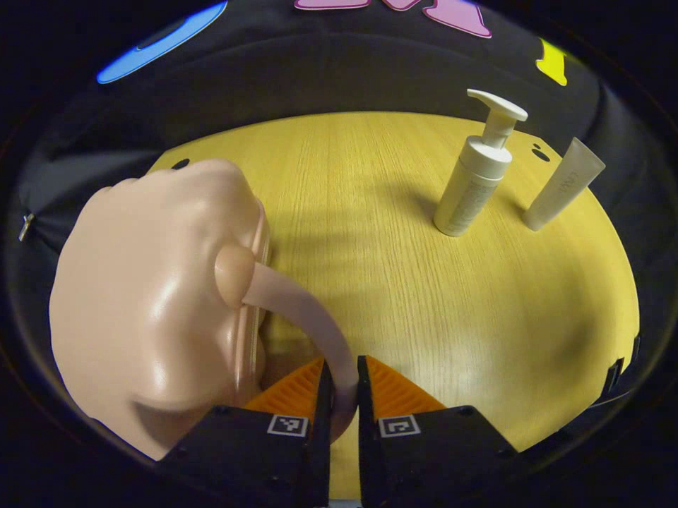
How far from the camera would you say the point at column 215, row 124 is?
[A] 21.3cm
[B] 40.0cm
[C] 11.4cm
[B] 40.0cm

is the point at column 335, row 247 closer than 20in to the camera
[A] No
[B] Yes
[B] Yes

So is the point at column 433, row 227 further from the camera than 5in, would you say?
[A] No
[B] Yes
[B] Yes

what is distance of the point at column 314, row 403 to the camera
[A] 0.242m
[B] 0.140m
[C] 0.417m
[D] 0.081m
[D] 0.081m

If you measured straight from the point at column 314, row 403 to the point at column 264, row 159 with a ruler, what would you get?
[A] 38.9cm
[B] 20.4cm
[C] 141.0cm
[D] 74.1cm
[A] 38.9cm

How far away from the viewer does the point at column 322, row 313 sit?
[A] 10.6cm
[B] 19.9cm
[A] 10.6cm

